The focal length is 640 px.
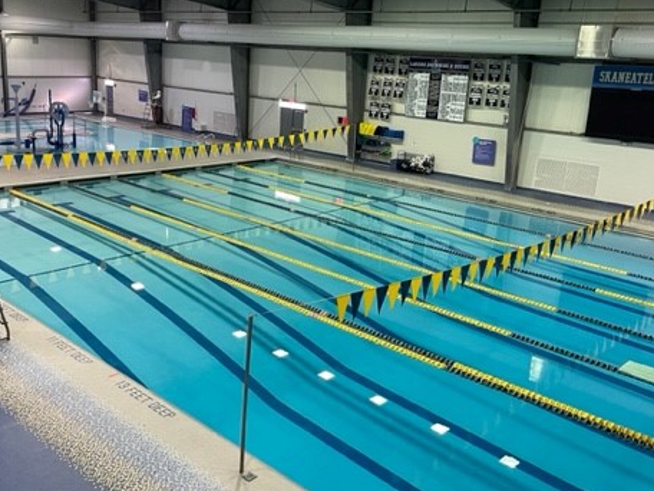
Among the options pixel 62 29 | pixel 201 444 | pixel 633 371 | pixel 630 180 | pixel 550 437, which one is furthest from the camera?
pixel 62 29

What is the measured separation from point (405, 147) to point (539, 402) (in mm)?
14416

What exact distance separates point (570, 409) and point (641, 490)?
119 cm

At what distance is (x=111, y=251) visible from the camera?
38.6 feet

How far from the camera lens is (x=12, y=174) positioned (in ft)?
55.1

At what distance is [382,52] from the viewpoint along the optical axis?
20.8 m

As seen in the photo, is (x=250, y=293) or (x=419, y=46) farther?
(x=419, y=46)

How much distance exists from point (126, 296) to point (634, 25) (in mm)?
13146

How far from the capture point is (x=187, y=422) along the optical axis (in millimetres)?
5918

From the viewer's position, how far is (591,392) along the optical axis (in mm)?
8096

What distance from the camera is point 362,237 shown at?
45.6 ft

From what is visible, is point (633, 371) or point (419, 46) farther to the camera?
point (419, 46)

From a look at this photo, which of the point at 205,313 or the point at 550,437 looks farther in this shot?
the point at 205,313

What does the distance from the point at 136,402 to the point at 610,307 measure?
26.2ft

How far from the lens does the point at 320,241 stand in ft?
43.9

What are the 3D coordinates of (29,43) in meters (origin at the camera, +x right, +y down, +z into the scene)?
(-14.76, -10.00, 30.41)

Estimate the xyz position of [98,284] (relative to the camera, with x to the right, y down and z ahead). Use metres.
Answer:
(-3.72, 0.64, 10.16)

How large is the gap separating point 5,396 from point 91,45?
3078 centimetres

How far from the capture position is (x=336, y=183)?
759 inches

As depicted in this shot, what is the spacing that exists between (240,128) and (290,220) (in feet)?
38.7

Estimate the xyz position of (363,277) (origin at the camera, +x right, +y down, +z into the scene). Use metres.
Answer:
(0.64, 0.57, 11.45)

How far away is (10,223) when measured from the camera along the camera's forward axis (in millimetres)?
13080

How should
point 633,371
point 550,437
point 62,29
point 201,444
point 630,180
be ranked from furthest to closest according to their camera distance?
point 62,29 > point 630,180 > point 633,371 > point 550,437 > point 201,444
